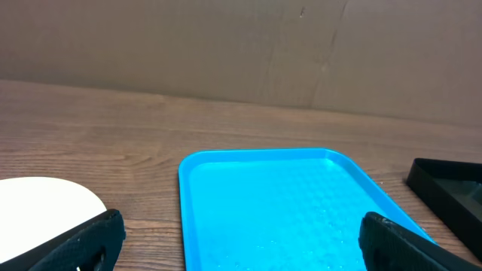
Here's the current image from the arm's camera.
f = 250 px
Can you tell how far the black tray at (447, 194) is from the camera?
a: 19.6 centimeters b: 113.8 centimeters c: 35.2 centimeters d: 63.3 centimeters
c
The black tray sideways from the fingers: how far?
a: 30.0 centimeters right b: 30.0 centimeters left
a
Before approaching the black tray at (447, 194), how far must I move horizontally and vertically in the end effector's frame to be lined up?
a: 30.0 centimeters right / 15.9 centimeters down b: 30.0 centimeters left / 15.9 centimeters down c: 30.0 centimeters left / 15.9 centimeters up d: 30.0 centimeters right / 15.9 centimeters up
a
